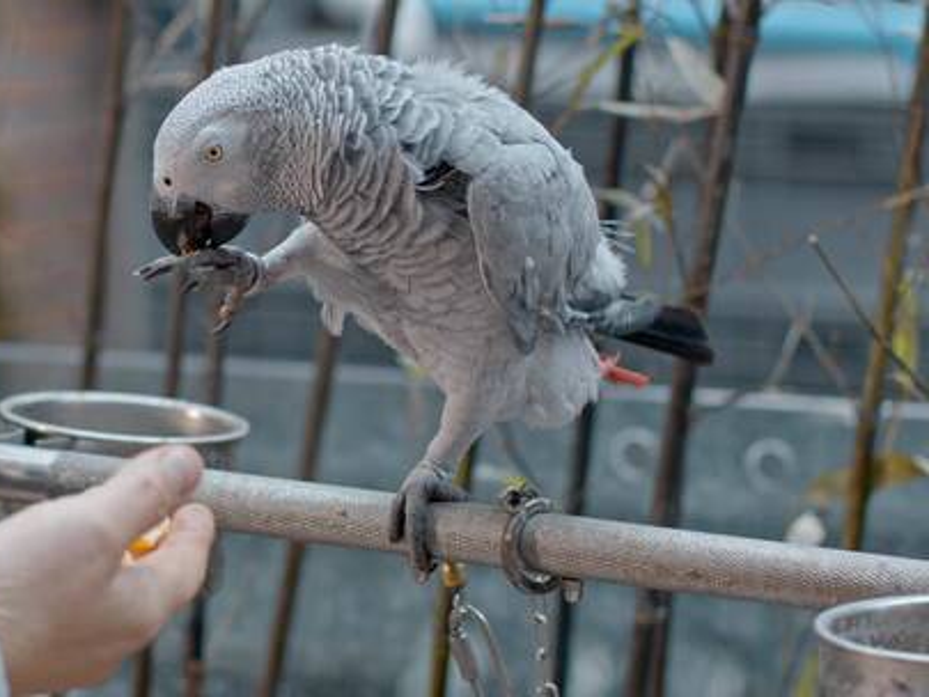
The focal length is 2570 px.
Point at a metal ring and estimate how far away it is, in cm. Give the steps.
Location: (512, 546)
Edges: (519, 491), (528, 592)
Span in pixels = √((528 − 519)² + (592 − 491)²) = 101 px
True span ≈ 5.0 cm
Depth = focal length × true span ÷ span in pixels = 2570 × 5.0 ÷ 101 = 127.2 cm
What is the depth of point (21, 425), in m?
1.44
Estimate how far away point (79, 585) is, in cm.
107.3
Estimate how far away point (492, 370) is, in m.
1.41
